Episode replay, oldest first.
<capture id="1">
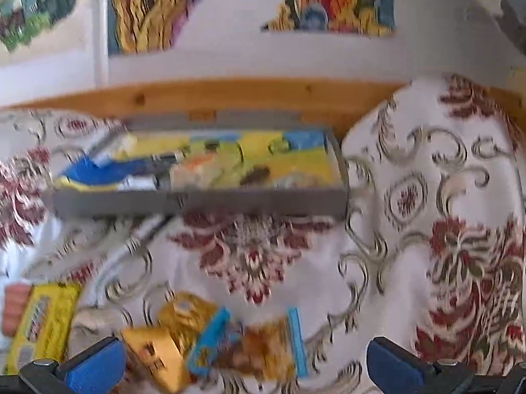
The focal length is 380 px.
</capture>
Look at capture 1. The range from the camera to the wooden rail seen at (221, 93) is 58.4 cm.
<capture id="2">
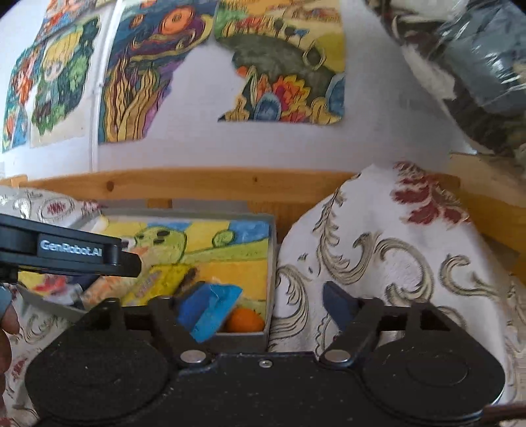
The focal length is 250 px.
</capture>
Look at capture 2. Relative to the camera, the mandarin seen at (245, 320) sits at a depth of 19.7 cm.
